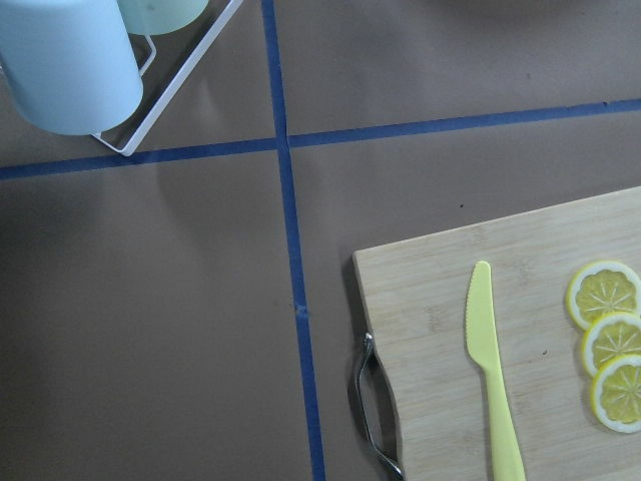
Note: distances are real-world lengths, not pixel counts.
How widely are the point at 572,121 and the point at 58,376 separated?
455 millimetres

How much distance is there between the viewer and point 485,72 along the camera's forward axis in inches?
15.08

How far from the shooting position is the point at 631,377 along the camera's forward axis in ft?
1.147

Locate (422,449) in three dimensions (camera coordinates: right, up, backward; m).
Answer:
(0.076, -0.154, -0.348)

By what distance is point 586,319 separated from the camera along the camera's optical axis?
1.164ft

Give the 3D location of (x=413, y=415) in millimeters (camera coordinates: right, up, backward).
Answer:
(69, -129, -350)

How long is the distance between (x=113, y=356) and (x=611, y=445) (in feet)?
1.267

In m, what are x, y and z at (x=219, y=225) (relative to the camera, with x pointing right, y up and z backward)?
(-0.080, 0.014, -0.369)

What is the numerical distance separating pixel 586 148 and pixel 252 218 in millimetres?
276

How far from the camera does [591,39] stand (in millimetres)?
386

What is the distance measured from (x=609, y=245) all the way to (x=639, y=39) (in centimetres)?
17.9

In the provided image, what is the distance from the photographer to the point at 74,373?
1.170ft

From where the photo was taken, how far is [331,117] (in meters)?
0.378

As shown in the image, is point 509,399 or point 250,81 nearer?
point 509,399

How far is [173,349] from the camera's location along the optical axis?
0.360 m

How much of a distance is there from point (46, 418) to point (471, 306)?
33.4 cm

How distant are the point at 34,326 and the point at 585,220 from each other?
43.5 cm

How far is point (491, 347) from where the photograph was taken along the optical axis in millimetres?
352

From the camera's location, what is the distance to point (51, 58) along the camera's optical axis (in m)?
0.236
